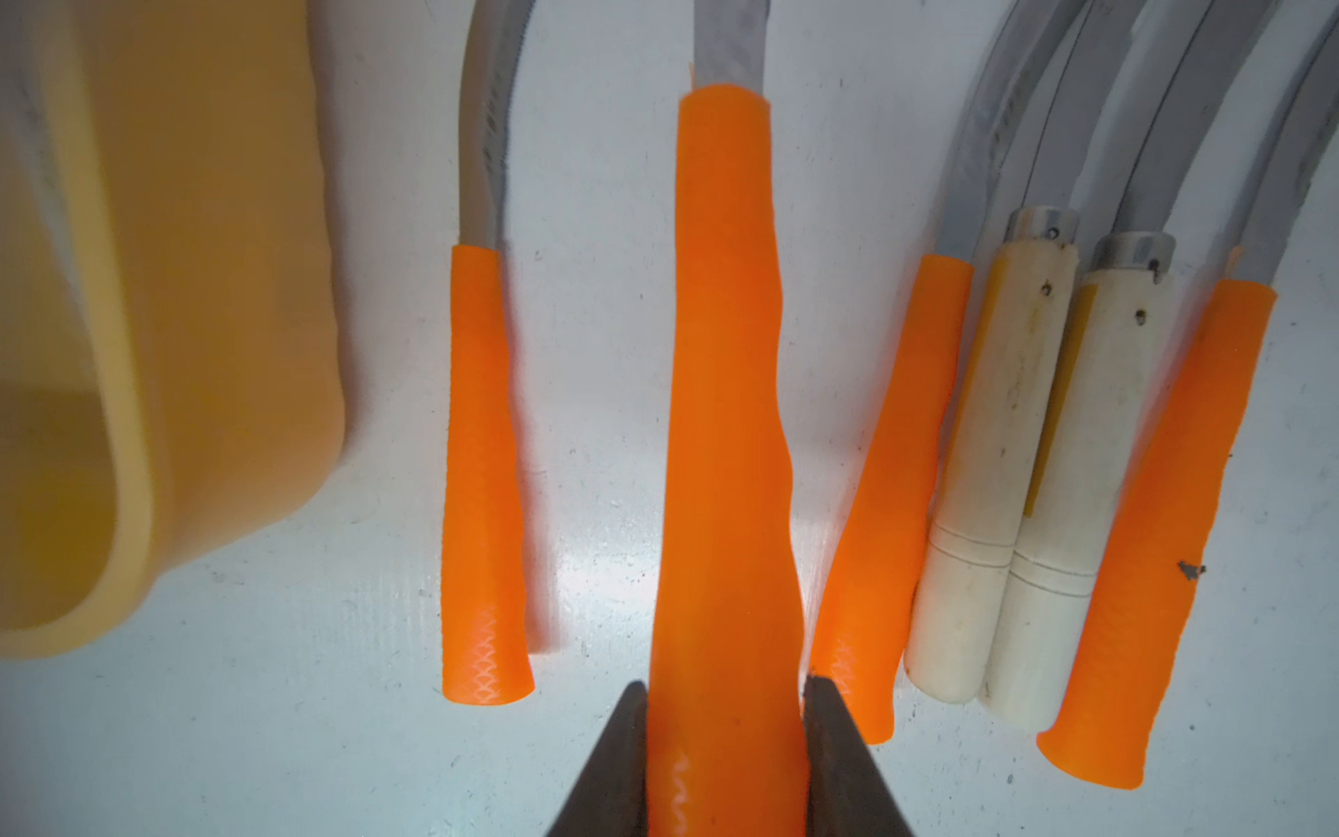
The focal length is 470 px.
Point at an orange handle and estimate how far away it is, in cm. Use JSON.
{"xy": [1095, 742], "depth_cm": 13.8}
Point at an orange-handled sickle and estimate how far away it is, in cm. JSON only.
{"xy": [727, 762], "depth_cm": 6.3}
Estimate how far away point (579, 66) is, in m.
0.139
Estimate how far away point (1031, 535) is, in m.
0.134
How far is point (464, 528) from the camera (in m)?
0.151
